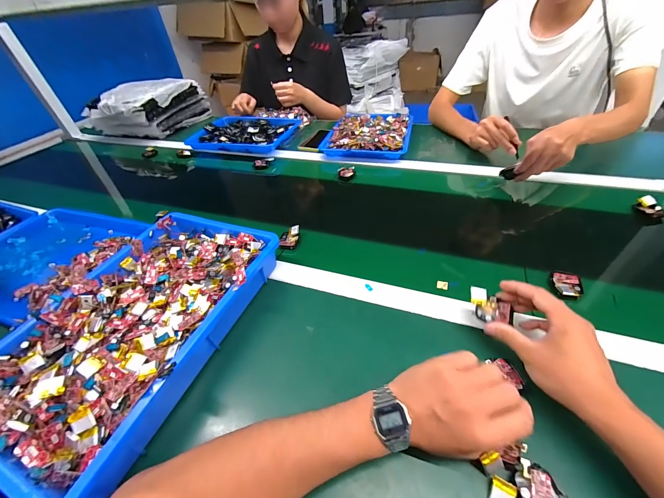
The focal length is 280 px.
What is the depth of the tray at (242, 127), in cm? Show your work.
Opposite edges: (185, 143), (300, 122)
Actual size ≈ 39.8 cm
Size in the image = √((300 - 185)² + (143 - 122)²) = 117 px
Distance from the camera = focal length · actual size / size in the image = 280 · 39.8 / 117 = 95.2 cm
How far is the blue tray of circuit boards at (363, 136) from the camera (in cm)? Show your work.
Opposite edges: (322, 141), (408, 146)
Actual size ≈ 26.3 cm
Size in the image = √((408 - 322)² + (146 - 141)²) = 86 px
Distance from the camera = focal length · actual size / size in the image = 280 · 26.3 / 86 = 85.6 cm
